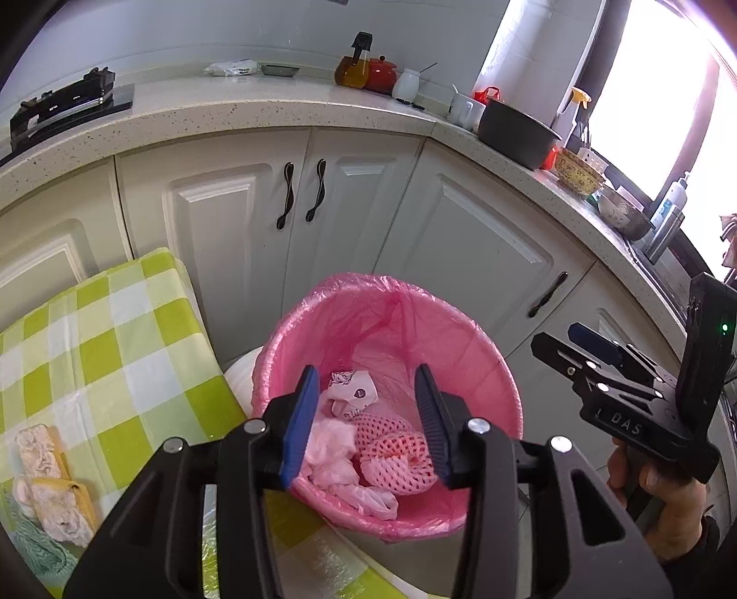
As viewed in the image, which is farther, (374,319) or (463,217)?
(463,217)

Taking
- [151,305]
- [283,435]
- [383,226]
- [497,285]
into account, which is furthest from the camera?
[383,226]

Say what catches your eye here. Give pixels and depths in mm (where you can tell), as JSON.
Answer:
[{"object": "bin", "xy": [461, 323], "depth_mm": 289}, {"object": "table", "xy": [115, 323]}, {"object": "corner cabinets", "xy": [461, 240], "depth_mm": 597}]

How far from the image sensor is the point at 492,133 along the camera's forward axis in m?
0.459

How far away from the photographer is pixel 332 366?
35.8 cm

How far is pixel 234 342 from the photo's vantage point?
2.022ft

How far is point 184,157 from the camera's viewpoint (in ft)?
0.877

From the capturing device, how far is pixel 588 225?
364mm

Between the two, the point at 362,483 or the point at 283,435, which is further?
the point at 362,483

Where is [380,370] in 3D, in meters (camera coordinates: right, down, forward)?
(0.017, 0.090, 0.373)

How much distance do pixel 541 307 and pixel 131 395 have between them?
67.1cm

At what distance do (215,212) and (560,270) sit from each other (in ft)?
1.995

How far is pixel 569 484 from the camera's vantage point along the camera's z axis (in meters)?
0.048

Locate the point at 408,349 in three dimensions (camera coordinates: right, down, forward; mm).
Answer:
(51, 56, 344)

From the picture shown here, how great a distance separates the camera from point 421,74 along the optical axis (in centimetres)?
65.5

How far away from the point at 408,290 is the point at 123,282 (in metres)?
0.355

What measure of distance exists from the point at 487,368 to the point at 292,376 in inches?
7.96

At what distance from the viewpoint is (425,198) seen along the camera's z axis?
62.3 centimetres
